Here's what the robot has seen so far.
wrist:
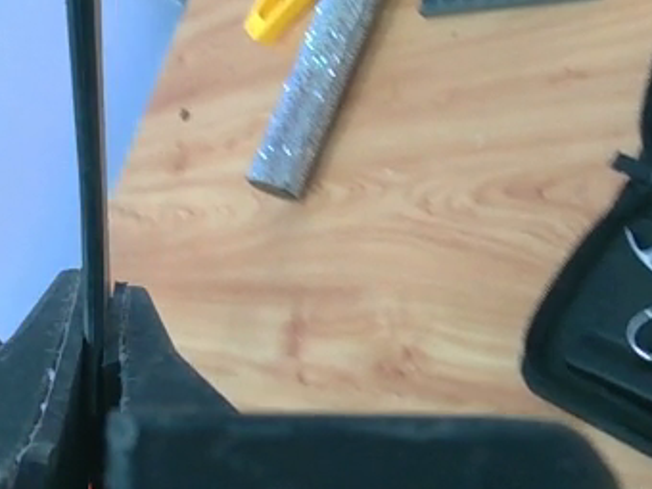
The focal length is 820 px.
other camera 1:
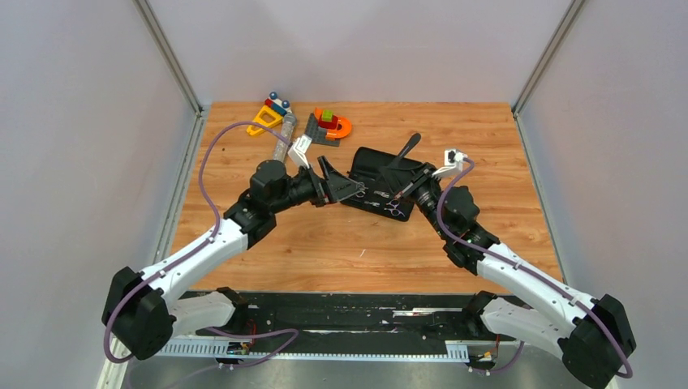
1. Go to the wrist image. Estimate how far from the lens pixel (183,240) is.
Looks like 67.1 centimetres.
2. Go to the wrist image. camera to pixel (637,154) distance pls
Its depth is about 42.7 centimetres.
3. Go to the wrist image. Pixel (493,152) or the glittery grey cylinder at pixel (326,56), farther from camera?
I'd go with the glittery grey cylinder at pixel (326,56).
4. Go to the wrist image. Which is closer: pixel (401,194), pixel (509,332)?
The closer one is pixel (509,332).
